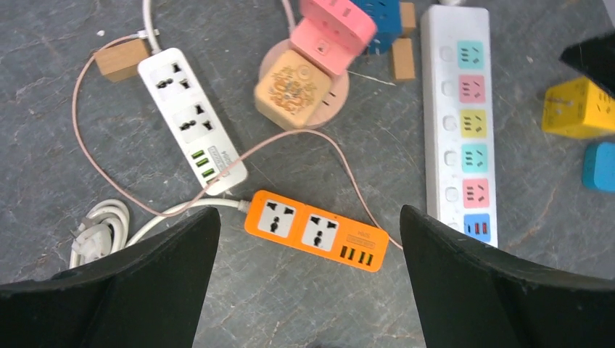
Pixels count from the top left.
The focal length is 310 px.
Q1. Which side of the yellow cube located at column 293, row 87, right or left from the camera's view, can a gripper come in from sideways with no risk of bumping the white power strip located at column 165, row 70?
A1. right

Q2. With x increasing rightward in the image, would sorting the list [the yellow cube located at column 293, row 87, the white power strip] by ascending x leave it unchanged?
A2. no

